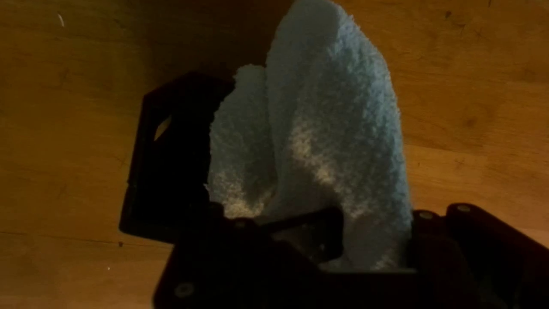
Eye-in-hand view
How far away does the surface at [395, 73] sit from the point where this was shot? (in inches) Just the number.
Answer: 11.3
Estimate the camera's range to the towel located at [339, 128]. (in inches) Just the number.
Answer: 5.1
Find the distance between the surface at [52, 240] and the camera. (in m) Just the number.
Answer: 0.323
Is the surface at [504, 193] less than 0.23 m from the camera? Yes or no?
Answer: No.
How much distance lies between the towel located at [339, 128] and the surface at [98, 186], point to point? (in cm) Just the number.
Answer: 26.7
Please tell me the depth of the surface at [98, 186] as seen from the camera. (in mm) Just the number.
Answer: 305
